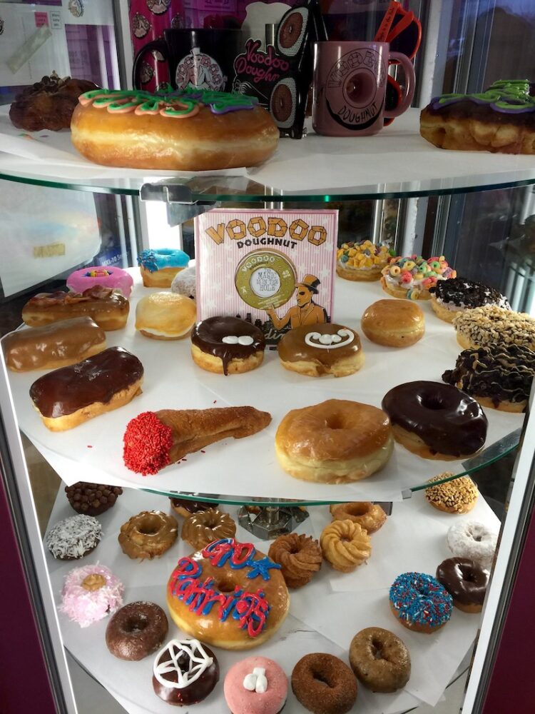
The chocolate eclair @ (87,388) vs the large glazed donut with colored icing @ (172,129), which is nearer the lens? large glazed donut with colored icing
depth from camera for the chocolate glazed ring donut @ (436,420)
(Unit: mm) 1007
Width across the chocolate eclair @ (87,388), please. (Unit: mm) 66
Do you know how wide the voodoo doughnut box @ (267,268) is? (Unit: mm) 179
